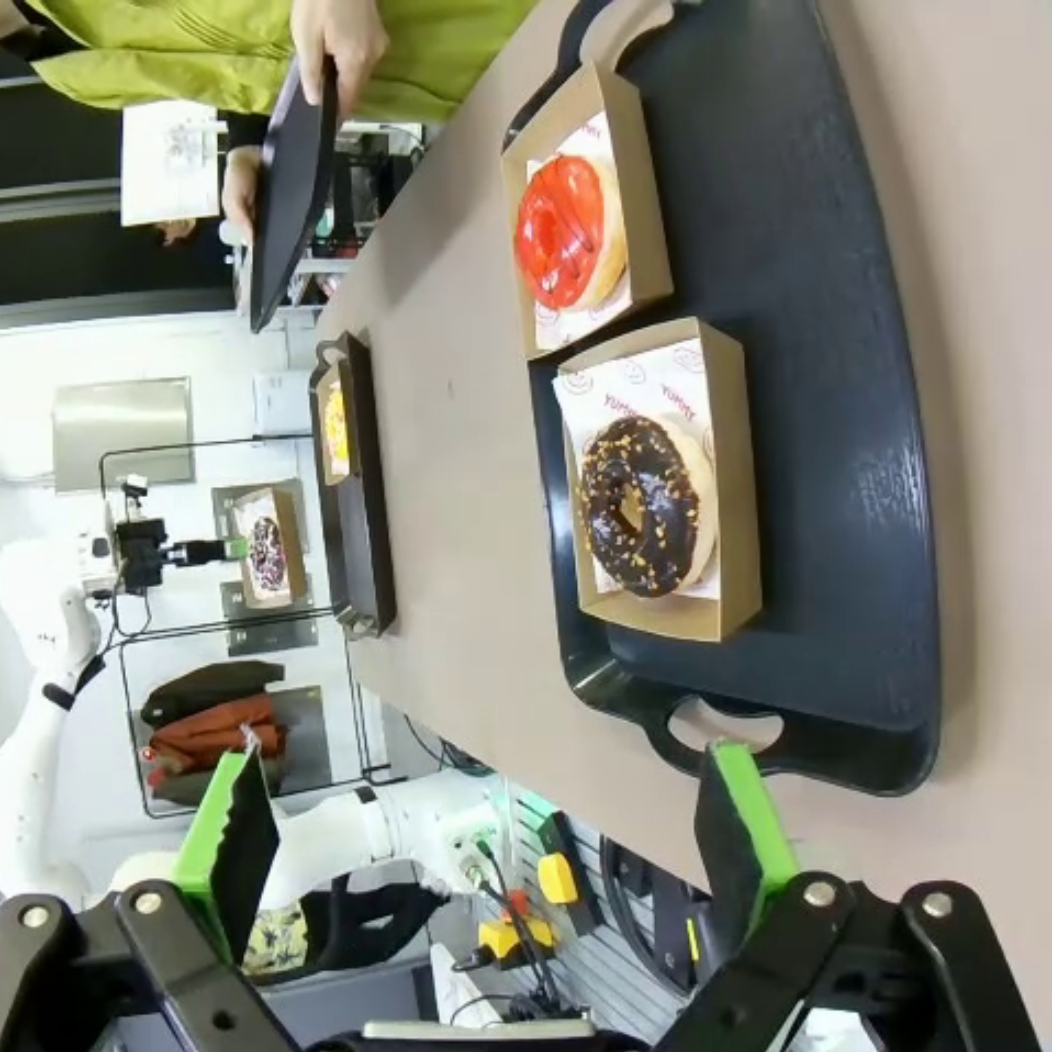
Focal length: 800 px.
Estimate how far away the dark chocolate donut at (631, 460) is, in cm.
40.0
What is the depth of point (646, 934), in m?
0.761
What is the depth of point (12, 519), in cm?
375.3
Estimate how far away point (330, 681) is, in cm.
444.8
